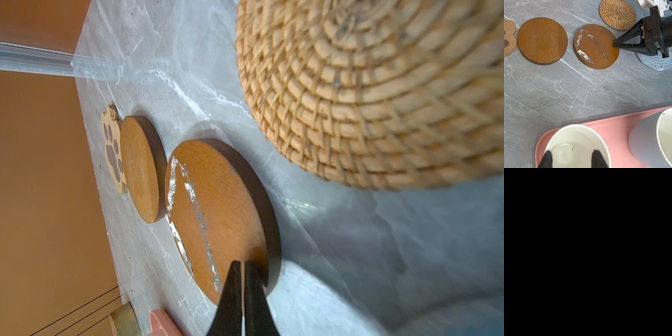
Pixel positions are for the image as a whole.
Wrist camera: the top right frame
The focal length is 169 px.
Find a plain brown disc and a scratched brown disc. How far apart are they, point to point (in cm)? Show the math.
Plain brown disc: at (542, 41), depth ≈ 36.4 cm
Scratched brown disc: at (595, 46), depth ≈ 38.7 cm
Offset across the image ≈ 11.8 cm
Depth offset = 38.7 − 36.4 = 2.3 cm
Straight-line distance = √(offset across the image² + depth offset²) = √(11.8² + 2.3²) = 12.0 cm
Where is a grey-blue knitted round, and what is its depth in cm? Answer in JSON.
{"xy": [657, 65], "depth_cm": 40.9}
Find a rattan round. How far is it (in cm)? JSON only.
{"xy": [617, 13], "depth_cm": 45.6}
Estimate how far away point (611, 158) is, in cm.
30.3
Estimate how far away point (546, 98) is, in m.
0.327
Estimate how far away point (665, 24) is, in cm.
31.7
